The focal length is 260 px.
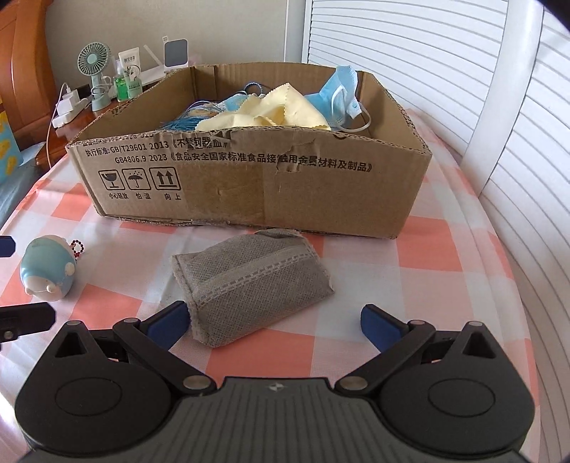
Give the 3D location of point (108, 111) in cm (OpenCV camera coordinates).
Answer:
(-15.0, -11.9, 18.2)

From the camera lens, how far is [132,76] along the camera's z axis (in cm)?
49.8

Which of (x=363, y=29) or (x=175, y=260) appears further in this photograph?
(x=363, y=29)

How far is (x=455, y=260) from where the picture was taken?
176mm

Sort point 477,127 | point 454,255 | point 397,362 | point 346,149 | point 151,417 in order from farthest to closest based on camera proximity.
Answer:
point 477,127
point 454,255
point 346,149
point 397,362
point 151,417

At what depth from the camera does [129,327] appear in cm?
7.8

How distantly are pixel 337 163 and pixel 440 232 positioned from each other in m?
0.124

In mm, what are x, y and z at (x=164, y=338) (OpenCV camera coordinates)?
(-48, 41, 102)

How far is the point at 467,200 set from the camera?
22.9 centimetres

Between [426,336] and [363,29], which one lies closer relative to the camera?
[426,336]

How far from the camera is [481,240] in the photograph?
0.627 feet

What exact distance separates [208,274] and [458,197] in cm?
25.5

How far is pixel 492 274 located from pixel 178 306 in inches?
9.19

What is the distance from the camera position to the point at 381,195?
15.4 centimetres

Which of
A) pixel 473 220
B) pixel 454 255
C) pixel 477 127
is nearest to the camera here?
pixel 454 255

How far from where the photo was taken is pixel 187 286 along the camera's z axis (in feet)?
0.488

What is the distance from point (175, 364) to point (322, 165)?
4.88 inches

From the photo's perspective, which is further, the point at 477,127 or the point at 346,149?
the point at 477,127

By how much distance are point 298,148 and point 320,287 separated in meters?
0.082

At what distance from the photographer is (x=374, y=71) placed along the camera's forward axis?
470mm

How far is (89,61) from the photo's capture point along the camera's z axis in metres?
0.468

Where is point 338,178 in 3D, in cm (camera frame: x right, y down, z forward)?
(3.6, -3.9, 14.9)

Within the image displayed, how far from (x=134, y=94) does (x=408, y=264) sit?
2.323 feet
